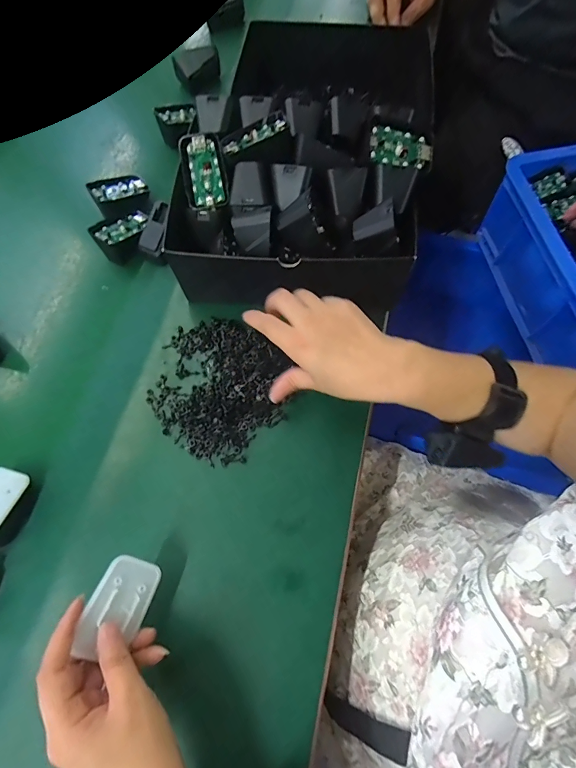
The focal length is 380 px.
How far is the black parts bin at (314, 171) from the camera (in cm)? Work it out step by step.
Edge pixels: (376, 27), (376, 323)
Real span ≈ 33.9 cm
Span in pixels = 323 - 27 = 296 px
Depth = focal length * real span / span in pixels = 380 * 33.9 / 296 = 43.5 cm
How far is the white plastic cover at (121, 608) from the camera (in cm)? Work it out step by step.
Edge pixels: (138, 558), (92, 662)
Real span ≈ 8.6 cm
Span in pixels = sqrt((138 - 92)^2 + (662 - 558)^2) = 114 px
Depth = focal length * real span / span in pixels = 380 * 8.6 / 114 = 28.7 cm
